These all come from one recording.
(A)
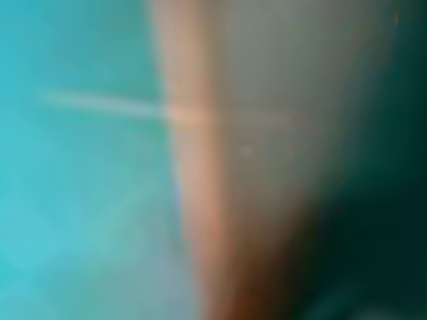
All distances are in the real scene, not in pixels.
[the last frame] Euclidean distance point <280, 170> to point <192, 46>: 2.0 centimetres.
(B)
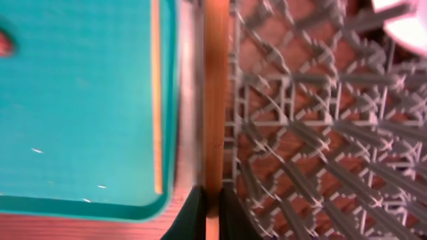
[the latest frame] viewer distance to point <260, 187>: 27.3 centimetres.
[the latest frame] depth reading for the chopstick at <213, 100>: 7.5 centimetres.
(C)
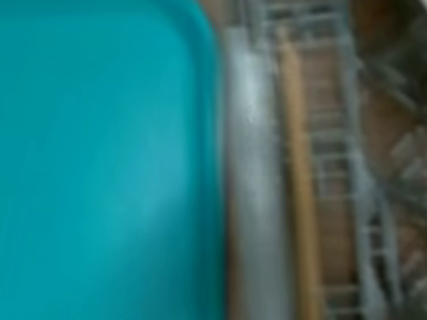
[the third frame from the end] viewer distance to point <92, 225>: 8.8 centimetres.
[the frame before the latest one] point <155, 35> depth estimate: 24.3 centimetres.
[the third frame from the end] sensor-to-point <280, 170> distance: 7.5 centimetres.
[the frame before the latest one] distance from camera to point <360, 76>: 23.8 centimetres.
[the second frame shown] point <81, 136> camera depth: 26.8 centimetres.
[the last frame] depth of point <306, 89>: 26.2 centimetres.
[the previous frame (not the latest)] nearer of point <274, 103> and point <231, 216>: Point <231, 216>.
